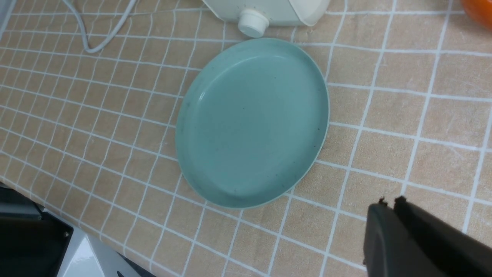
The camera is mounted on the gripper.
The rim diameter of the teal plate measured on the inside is 17.9 cm.
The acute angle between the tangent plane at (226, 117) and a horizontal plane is 1°.
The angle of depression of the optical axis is 56°.
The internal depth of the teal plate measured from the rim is 1.6 cm.
